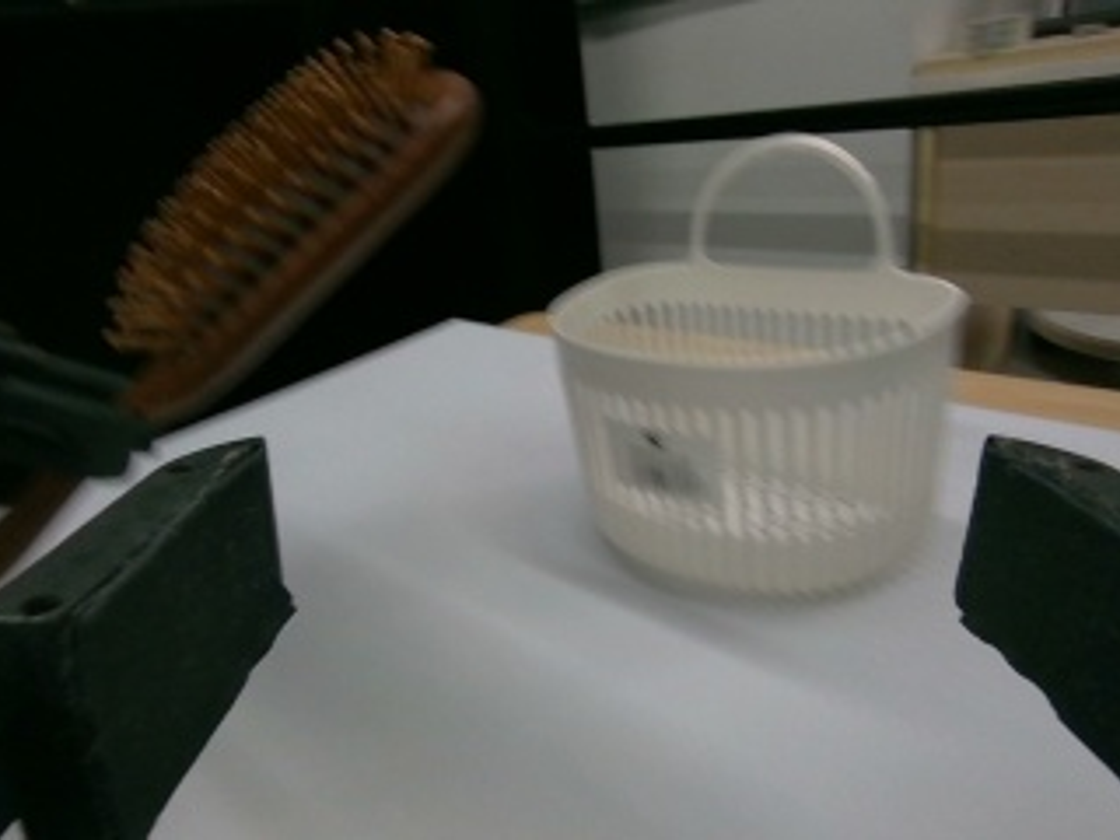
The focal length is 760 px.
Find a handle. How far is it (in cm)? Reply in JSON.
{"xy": [803, 145], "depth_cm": 30.6}
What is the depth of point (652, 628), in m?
0.285
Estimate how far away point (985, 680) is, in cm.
23.9
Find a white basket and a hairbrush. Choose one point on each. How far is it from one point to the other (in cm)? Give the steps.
White basket: at (757, 376), depth ~ 24.4 cm
Hairbrush: at (313, 176), depth ~ 20.6 cm
Gap in the image plane ~ 14.1 cm
Depth gap = 24.4 - 20.6 = 3.8 cm
Total distance = sqrt(gap in the image plane**2 + depth gap**2) = sqrt(14.1**2 + 3.8**2) = 14.6 cm
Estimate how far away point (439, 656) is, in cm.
28.8
